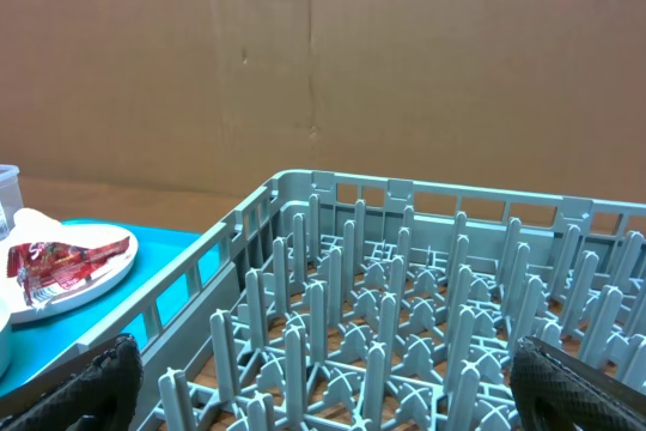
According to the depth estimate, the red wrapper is 38.0 centimeters from the camera.
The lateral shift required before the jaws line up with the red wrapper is 27.8 centimeters to the left.
